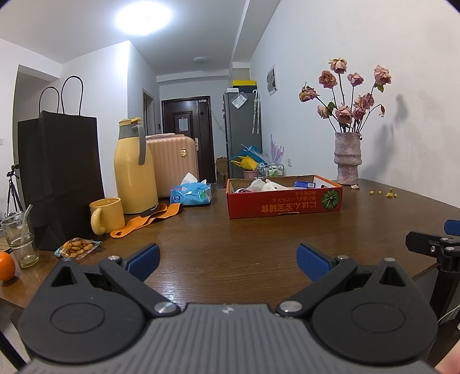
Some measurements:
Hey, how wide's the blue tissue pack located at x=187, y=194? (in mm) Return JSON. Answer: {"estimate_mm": 76}
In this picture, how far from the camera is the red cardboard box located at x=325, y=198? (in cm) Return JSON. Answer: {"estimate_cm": 54.8}
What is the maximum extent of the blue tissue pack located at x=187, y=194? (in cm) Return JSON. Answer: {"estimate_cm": 13.6}
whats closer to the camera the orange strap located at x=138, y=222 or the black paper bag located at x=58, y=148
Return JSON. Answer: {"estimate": "black paper bag"}
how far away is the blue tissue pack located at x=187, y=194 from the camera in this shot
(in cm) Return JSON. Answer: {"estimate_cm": 69.8}
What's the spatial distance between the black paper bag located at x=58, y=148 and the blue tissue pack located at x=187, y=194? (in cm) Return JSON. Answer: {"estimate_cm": 42.9}
